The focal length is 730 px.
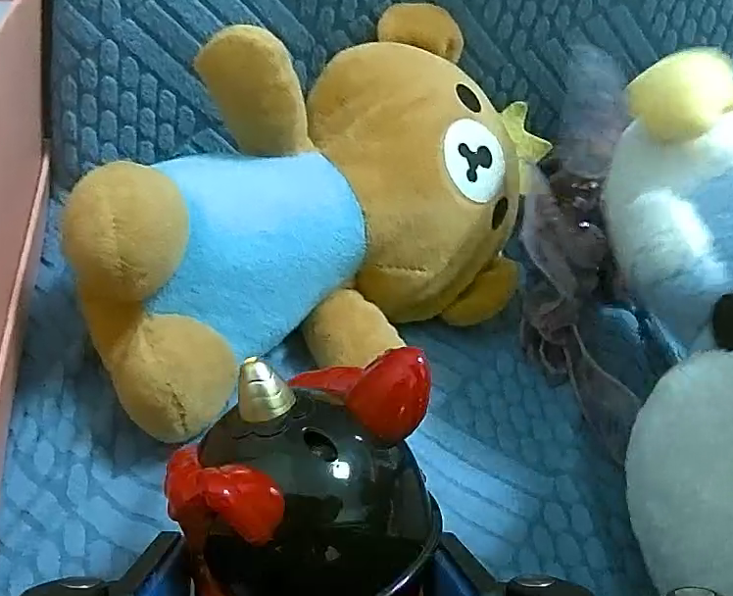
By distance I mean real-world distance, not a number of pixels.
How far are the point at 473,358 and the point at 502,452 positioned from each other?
0.165 feet

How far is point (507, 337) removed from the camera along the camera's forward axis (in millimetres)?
333

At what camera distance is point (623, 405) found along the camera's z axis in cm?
28.6

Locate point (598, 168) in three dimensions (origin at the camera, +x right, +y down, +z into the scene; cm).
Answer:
(11.0, -6.4, 33.4)

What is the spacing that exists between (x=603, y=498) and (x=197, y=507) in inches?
7.97

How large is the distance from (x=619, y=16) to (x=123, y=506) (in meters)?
0.296

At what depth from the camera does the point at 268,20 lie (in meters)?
0.297

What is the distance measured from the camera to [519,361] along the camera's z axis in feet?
1.062

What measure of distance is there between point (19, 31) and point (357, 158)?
140mm

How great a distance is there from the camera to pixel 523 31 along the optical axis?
0.312 m

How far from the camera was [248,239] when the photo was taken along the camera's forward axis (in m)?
0.251

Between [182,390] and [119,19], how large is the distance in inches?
6.53

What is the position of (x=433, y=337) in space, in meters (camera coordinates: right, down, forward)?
(0.030, 0.017, 0.325)

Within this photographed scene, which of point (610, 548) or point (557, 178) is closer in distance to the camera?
point (610, 548)

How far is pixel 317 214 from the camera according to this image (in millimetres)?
270

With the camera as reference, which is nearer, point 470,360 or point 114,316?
point 114,316

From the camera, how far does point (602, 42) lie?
31.8 cm

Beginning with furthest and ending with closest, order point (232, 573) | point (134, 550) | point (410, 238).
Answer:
point (410, 238) → point (134, 550) → point (232, 573)

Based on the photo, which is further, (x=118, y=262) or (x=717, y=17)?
(x=717, y=17)

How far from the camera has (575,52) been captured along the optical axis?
0.320m

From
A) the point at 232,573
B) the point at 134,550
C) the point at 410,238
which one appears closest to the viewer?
the point at 232,573

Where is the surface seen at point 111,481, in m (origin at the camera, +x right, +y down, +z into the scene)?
(-0.086, 0.060, 0.230)

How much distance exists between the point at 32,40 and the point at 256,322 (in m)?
0.151
